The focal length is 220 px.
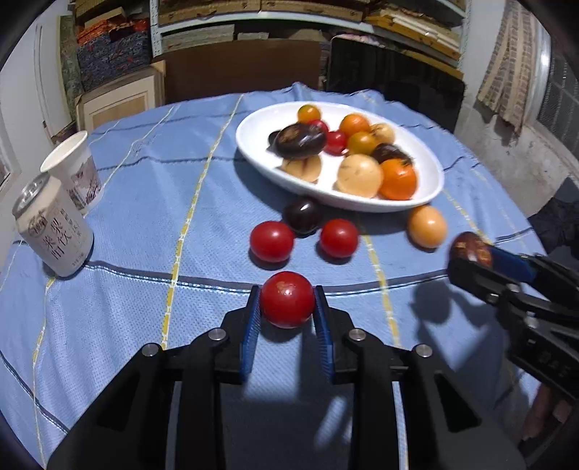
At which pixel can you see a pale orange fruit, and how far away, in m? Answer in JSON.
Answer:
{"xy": [427, 225], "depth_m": 0.169}

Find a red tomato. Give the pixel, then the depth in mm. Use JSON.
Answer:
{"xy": [287, 299], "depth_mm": 104}

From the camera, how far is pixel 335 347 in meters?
0.073

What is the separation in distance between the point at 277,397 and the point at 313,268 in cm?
9.5

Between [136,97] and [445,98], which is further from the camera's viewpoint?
[445,98]

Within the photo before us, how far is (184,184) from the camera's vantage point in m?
0.220

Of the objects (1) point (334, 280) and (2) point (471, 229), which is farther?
(2) point (471, 229)

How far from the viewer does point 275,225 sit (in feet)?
0.502

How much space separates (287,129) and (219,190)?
0.298 ft

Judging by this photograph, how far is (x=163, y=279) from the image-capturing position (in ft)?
0.491

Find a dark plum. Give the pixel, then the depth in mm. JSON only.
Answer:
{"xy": [303, 214], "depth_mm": 173}

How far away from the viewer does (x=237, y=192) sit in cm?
21.4

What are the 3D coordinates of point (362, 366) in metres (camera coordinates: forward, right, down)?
(0.062, 0.025, 0.042)

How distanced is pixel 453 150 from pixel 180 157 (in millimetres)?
459

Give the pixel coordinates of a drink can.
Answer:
(54,235)

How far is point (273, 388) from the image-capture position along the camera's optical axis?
11.0cm

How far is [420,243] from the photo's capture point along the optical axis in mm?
178

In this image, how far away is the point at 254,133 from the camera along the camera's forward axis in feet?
0.841

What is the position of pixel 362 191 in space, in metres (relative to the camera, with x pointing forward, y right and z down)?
(0.185, 0.067, -0.041)

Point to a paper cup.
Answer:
(74, 169)

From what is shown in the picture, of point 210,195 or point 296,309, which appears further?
point 210,195

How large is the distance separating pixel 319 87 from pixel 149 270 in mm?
1243
